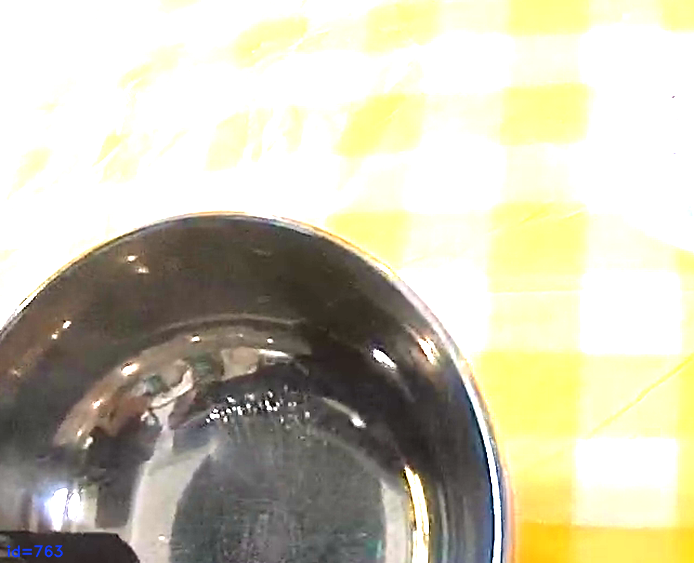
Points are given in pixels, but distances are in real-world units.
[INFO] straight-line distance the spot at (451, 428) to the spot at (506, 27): 23.3 cm.
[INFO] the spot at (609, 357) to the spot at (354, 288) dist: 12.6 cm.
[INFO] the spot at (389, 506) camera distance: 16.6 cm.
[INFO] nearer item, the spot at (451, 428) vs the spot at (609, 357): The spot at (451, 428).
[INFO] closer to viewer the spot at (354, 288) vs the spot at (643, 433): The spot at (354, 288).
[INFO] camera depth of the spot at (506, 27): 33.0 cm.
